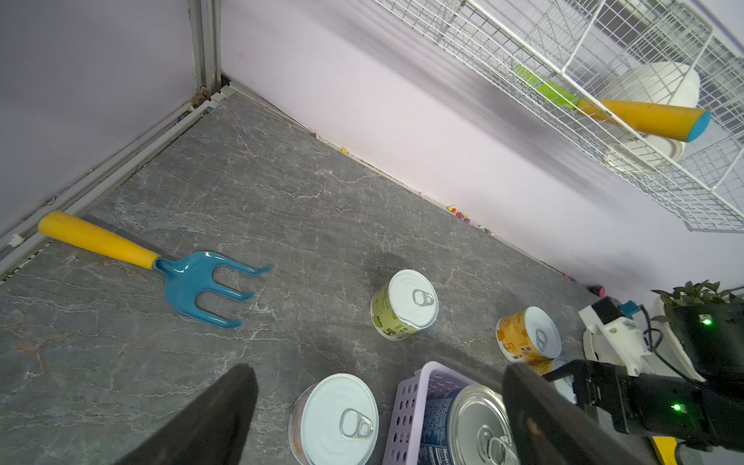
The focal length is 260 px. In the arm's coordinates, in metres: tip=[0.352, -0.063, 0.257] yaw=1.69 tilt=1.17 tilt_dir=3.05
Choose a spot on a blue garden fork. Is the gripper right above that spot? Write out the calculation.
Blue garden fork: at (189, 277)
Going straight down, the gripper lands at: (274, 418)
Offset right in the picture ≈ -0.121 m
Offset up in the picture ≈ 0.121 m
Picture right, in the arm's axes = (cos(yaw), sin(yaw)) = (cos(1.69), sin(1.69)) = (-0.119, 0.993)
Picture up, in the arm's axes = (-sin(yaw), cos(yaw)) = (-0.993, -0.119)
Move = offset right * picture right + offset up * picture up = -0.121 * (-0.119, 0.993) + 0.121 * (-0.993, -0.119) = (-0.106, -0.135) m
New position = tip + move = (0.352, -0.063) + (-0.106, -0.135) = (0.246, -0.198) m
Distance to move = sqrt((-0.106)^2 + (-0.135)^2) = 0.172 m
Lined up (within 0.02 m)? 0.172 >= 0.02, so no
